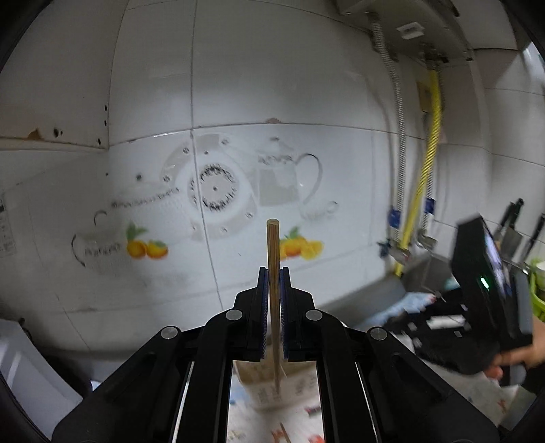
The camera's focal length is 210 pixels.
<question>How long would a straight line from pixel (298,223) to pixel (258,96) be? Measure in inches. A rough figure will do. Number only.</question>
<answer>8</answer>
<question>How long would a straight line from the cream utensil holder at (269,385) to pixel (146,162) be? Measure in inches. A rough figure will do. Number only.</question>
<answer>14</answer>
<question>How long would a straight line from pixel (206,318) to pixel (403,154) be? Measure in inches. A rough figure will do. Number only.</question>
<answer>19</answer>
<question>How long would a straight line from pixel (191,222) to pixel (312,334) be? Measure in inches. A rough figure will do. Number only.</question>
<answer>10</answer>
